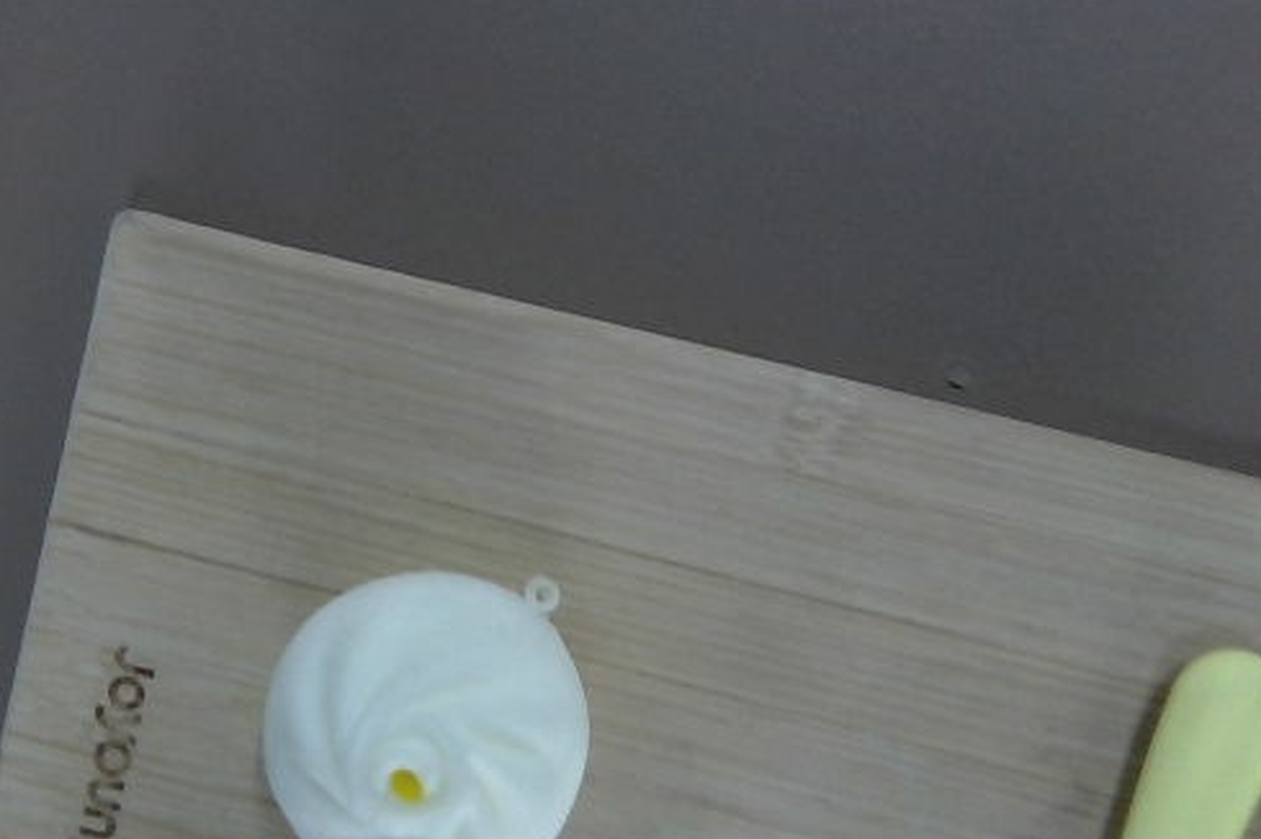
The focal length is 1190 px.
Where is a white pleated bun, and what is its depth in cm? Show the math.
Location: (425, 737)
Edges: (264, 724), (587, 746)
Size in the image = sqrt((587 - 264)^2 + (746 - 724)^2) = 324 px
Real size: about 5.8 cm
Distance = focal length * real size / size in the image = 1190 * 5.8 / 324 = 21.3 cm
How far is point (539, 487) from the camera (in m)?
0.233
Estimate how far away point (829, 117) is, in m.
0.240
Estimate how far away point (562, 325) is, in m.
0.232
